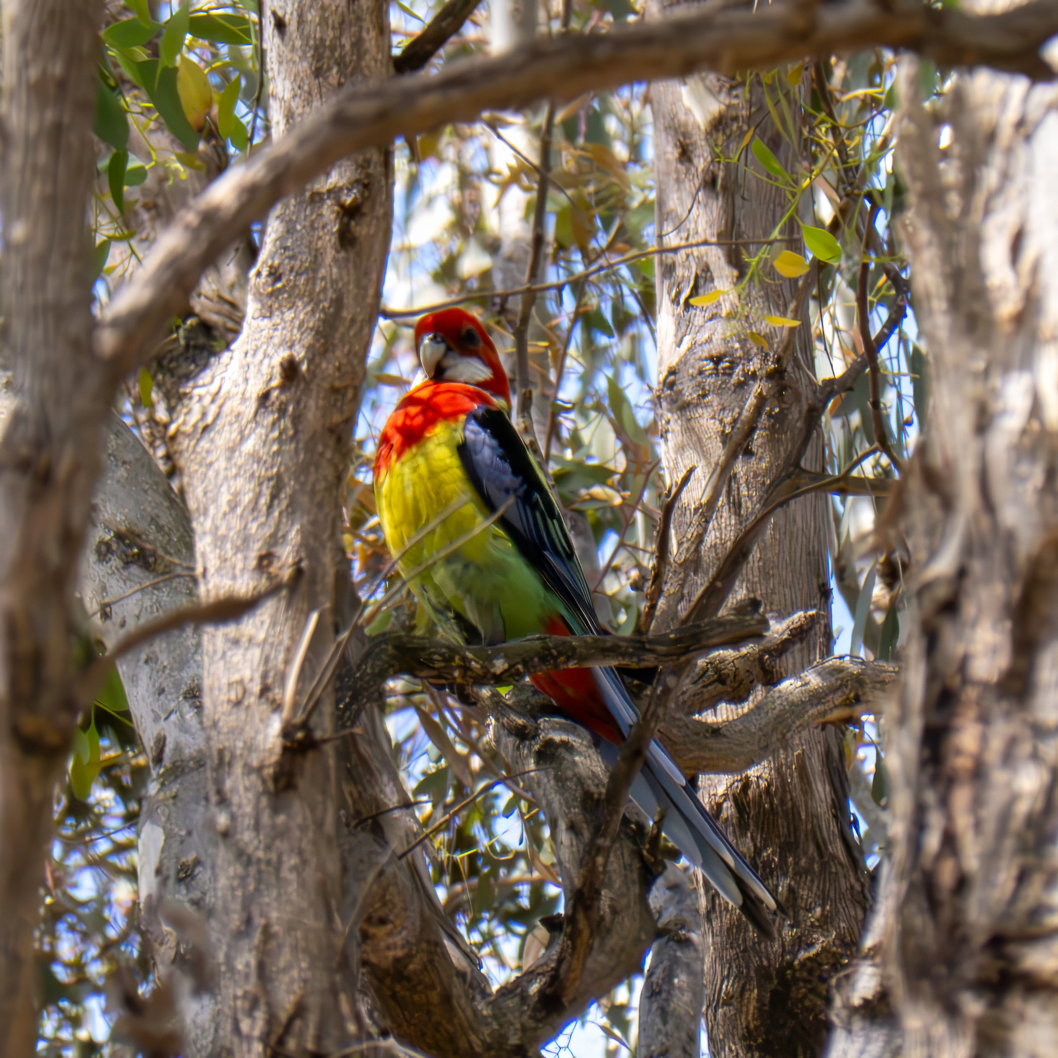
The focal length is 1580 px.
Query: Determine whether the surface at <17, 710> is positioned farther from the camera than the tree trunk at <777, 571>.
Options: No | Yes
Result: No
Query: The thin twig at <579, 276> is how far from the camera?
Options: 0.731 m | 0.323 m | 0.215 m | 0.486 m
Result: 0.731 m
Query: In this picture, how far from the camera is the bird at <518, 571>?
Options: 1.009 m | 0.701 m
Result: 0.701 m
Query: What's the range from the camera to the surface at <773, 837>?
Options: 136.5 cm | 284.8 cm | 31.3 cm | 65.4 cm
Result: 65.4 cm
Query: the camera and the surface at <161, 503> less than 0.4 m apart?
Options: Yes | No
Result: No
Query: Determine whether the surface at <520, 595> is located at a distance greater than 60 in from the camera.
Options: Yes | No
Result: No
